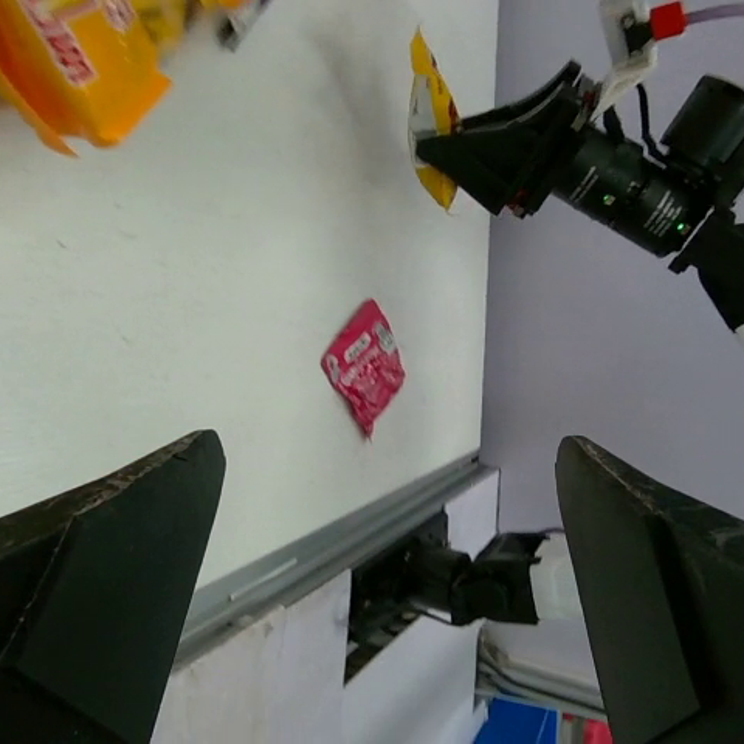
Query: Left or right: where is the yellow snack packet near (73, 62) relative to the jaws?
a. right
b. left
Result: b
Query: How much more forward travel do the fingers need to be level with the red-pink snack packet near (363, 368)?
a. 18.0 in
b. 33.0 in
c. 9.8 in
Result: c
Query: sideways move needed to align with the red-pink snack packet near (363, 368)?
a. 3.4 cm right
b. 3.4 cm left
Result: b
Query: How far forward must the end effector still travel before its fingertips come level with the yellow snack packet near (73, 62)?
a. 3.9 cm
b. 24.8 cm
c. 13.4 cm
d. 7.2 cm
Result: c
